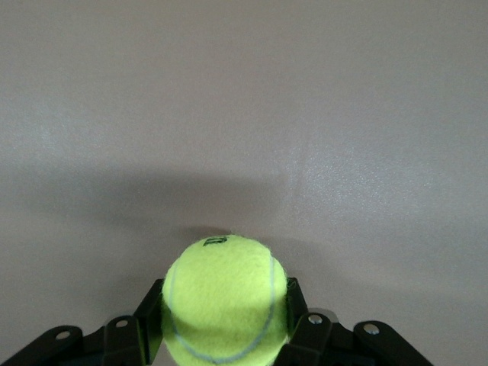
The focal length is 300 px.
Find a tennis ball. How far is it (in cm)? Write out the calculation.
Pixel: (224, 289)
Edges: (162, 301), (285, 299)
Apparent span = sqrt((285 - 162)^2 + (301 - 299)^2) = 123 px
Real span: about 5.6 cm
Distance from the camera = focal length * real span / apparent span = 300 * 5.6 / 123 = 13.7 cm
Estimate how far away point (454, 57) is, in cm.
18.7
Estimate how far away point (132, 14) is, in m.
0.193
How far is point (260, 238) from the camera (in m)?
0.187
